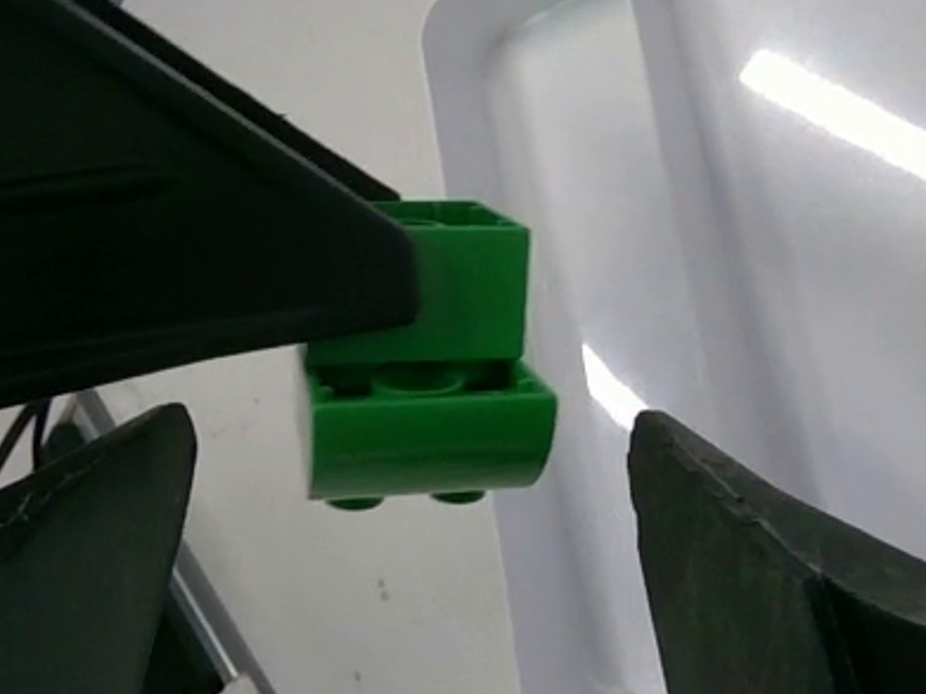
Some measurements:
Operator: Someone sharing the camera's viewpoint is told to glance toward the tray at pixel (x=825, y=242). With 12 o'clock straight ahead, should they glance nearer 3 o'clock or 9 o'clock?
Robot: 3 o'clock.
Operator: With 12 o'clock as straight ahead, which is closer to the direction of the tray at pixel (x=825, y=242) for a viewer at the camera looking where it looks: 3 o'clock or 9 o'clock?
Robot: 3 o'clock.
